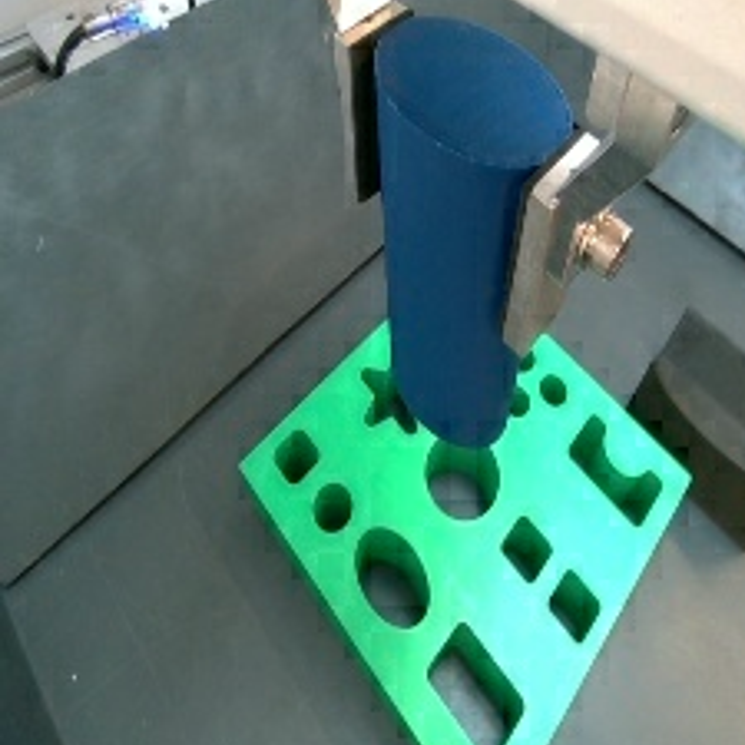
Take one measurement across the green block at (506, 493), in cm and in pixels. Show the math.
Real span ~ 23.1 cm
Opposite edges: (355, 645), (606, 395)
Span in pixels = sqrt((606 - 355)**2 + (645 - 395)**2) = 354 px
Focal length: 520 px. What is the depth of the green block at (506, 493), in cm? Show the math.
Depth = focal length * real span / span in pixels = 520 * 23.1 / 354 = 33.9 cm
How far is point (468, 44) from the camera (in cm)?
14.5
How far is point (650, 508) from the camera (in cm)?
36.9
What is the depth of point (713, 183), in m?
0.599
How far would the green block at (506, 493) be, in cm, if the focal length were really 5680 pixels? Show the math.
Depth = focal length * real span / span in pixels = 5680 * 23.1 / 354 = 370.6 cm
